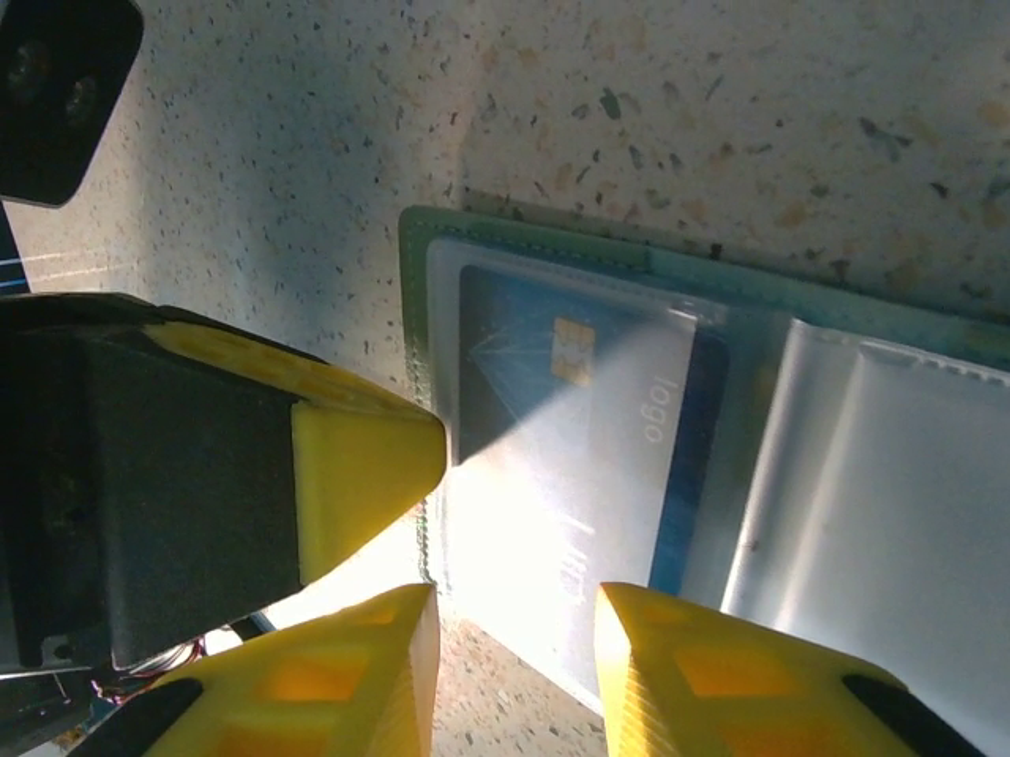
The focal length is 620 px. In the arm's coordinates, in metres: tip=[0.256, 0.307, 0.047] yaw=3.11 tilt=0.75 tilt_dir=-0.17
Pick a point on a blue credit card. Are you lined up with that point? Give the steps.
Blue credit card: pixel (545, 363)
Spot straight below the gripper: (625, 530)
Gap right in the image ≈ -0.019 m
Gap up in the image ≈ 0.027 m
Image right, in the arm's axes = (cos(yaw), sin(yaw)) = (cos(3.11), sin(3.11)) = (-1.000, 0.032)
Image up, in the arm's axes = (-sin(yaw), cos(yaw)) = (-0.032, -1.000)
Move = gap right × image right + gap up × image up = -0.019 × (-1.000, 0.032) + 0.027 × (-0.032, -1.000) = (0.018, -0.028) m
New position = tip + move = (0.256, 0.307) + (0.018, -0.028) = (0.274, 0.279) m
Distance to move = √(0.018² + (-0.028)²) = 0.033 m
Lined up (within 0.02 m)? 0.033 ≥ 0.02, so no
